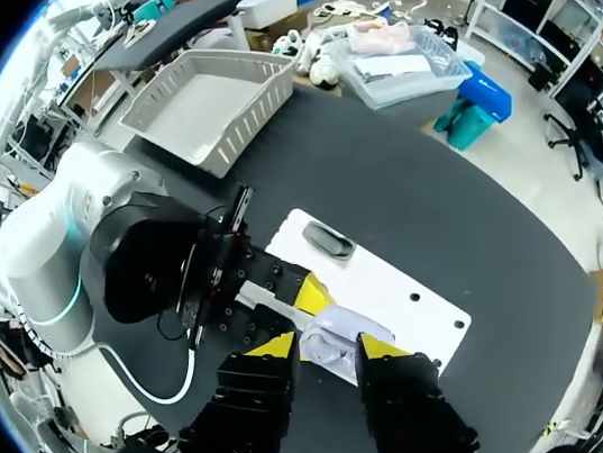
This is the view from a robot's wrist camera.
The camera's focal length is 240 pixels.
Give me the direct distance from the surface at (264, 302) to the surface at (367, 297). Answer: 134 mm.
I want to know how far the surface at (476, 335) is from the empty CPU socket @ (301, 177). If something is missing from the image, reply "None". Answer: None
Give a pixel on any case, and its distance along the optical axis in mm. If something is missing from the image, reply "None". Answer: (335, 340), 121 mm
How much distance separates the camera from the surface at (371, 337)? Answer: 96 mm.
